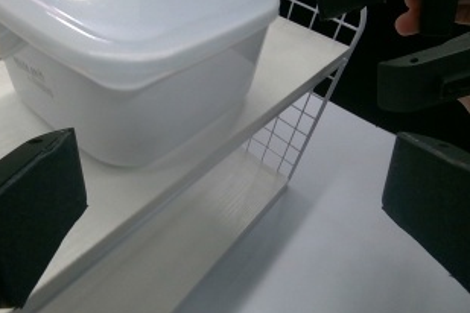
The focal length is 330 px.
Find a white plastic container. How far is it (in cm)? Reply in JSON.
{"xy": [131, 44], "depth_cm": 11.7}
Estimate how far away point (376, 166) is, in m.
0.484
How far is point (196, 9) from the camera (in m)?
0.153
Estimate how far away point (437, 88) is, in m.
0.129
